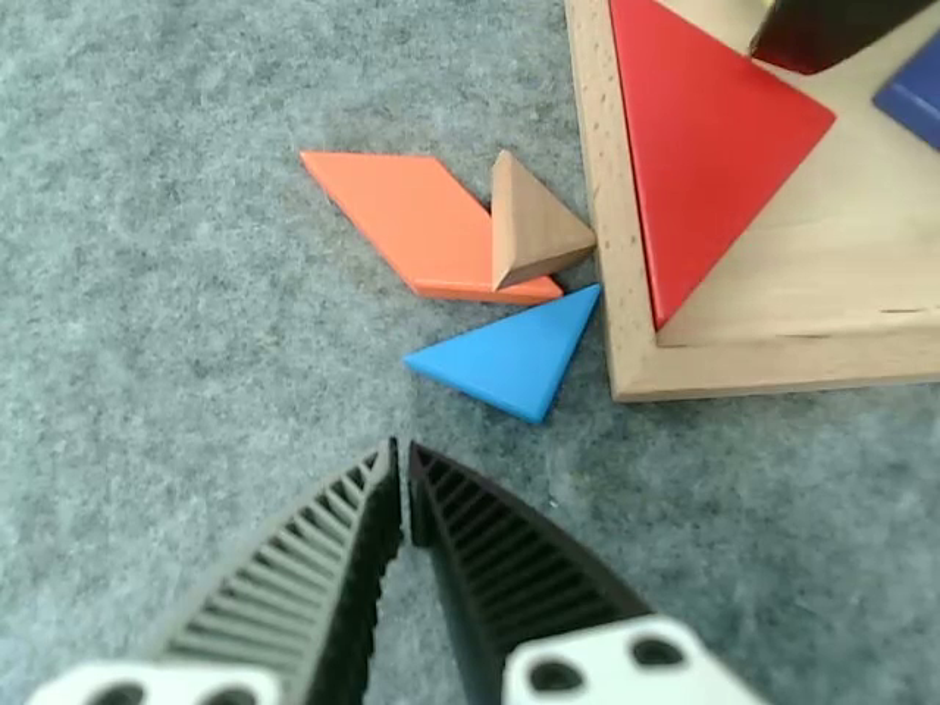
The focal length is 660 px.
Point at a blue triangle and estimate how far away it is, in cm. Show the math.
Location: (507, 363)
Edges: (501, 321), (538, 421)
Span in the image = √((538 − 501)² + (421 − 321)²) = 107 px
True span ≈ 2.4 cm
Depth = focal length × true span / span in the image = 660 × 2.4 / 107 = 14.8 cm
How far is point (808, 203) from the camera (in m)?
0.159
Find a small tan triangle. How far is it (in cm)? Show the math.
Location: (539, 238)
Edges: (492, 220), (576, 218)
Span in the image = √((576 − 492)² + (220 − 218)²) = 84 px
True span ≈ 1.9 cm
Depth = focal length × true span / span in the image = 660 × 1.9 / 84 = 14.9 cm
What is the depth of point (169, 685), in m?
0.069
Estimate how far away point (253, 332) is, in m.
0.165
